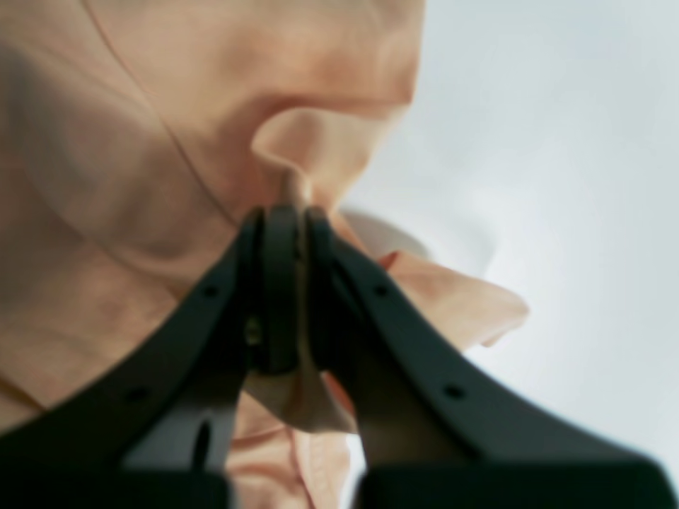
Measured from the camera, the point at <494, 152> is 7.9 inches away.
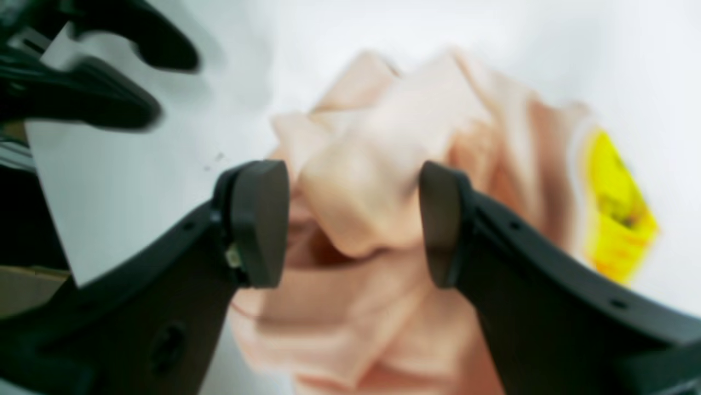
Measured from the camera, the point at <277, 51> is 11.1 inches away.
